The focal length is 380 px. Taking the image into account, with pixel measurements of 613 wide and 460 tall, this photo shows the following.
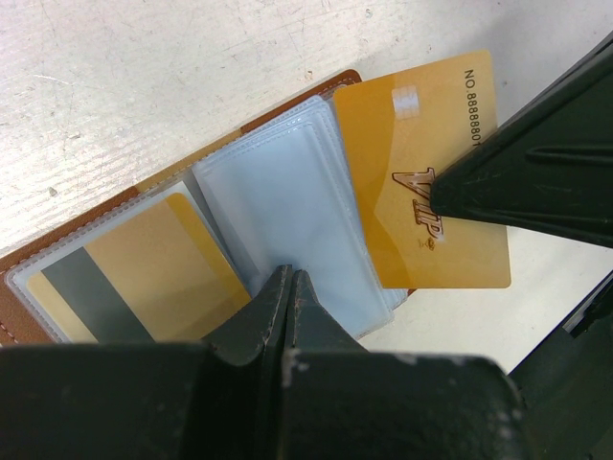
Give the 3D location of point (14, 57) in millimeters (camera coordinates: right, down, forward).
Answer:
(-92, -56, 118)

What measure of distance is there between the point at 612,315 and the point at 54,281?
1.064 feet

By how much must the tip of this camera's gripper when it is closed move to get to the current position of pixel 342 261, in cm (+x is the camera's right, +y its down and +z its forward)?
(2.0, -0.6, 0.5)

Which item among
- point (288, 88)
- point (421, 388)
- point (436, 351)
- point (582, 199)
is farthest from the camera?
point (436, 351)

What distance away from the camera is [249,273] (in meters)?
0.146

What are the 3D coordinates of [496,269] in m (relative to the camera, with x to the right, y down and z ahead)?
(0.071, 0.013, 0.139)

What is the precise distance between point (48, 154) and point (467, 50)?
0.633 ft

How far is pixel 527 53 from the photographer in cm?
20.7

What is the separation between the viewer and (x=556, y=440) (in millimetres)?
236

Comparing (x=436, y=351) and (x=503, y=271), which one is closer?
(x=503, y=271)

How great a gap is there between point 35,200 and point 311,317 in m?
0.099

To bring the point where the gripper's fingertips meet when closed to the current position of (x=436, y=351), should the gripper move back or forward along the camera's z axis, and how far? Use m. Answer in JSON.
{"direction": "forward", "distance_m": 0.043}

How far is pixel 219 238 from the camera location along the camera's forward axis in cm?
14.2

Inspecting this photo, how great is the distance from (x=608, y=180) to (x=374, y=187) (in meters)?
0.071

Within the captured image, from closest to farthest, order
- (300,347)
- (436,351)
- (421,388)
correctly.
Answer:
(421,388)
(300,347)
(436,351)

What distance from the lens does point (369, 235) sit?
15.4 centimetres

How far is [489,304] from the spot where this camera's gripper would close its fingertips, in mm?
123

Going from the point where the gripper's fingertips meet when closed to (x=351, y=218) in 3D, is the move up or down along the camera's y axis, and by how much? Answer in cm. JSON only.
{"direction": "up", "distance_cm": 2.4}

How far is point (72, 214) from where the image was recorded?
12.6 centimetres

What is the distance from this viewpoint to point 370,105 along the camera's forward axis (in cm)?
13.3

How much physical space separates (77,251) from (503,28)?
0.226m

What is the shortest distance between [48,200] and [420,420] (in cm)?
13.5

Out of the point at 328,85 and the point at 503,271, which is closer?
the point at 503,271

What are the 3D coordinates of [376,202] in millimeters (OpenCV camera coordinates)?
(28, -12, 147)

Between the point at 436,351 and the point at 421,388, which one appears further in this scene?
the point at 436,351

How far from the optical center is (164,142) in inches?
5.38

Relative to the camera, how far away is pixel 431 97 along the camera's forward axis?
12.4cm
